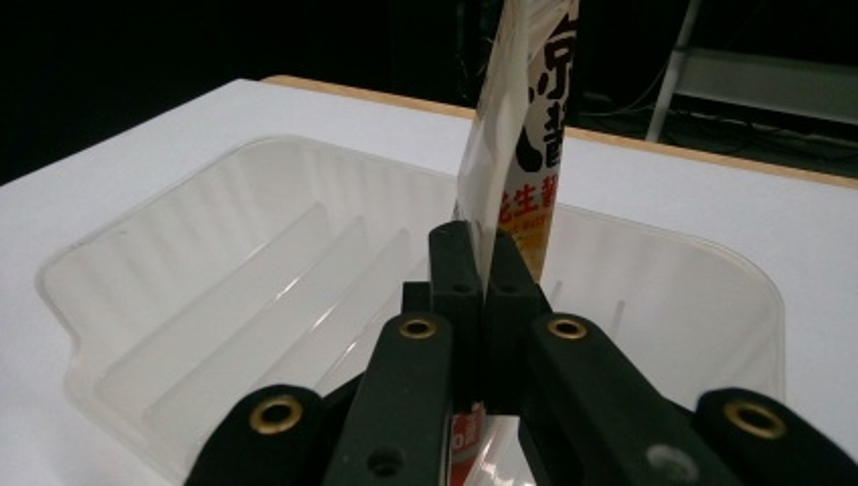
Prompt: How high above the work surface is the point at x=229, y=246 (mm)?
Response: 53 millimetres

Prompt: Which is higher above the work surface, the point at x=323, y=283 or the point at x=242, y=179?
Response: the point at x=242, y=179

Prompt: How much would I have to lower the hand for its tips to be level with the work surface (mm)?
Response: 117 millimetres

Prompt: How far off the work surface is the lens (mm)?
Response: 196 millimetres

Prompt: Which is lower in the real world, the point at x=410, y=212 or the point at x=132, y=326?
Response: the point at x=132, y=326

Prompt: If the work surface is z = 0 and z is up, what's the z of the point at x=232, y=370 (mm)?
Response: 45 millimetres

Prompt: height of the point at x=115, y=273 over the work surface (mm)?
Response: 73 millimetres

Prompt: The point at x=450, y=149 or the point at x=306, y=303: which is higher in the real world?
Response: the point at x=306, y=303

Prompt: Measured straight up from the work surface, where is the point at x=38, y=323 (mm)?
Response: 0 millimetres

